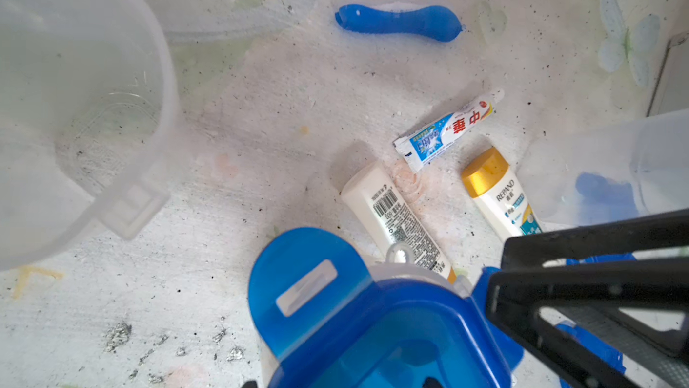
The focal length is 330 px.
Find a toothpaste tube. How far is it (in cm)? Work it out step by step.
Position in the image: (427, 142)
Endpoints: (404, 158), (485, 95)
Size in the image = √((485 - 404)² + (158 - 95)²) = 103 px
Real size ≈ 8.3 cm
Distance from the camera = focal length · real size / size in the image = 330 · 8.3 / 103 = 26.6 cm
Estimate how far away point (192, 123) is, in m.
0.20
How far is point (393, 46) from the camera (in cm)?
25.1
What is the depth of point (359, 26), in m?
0.23
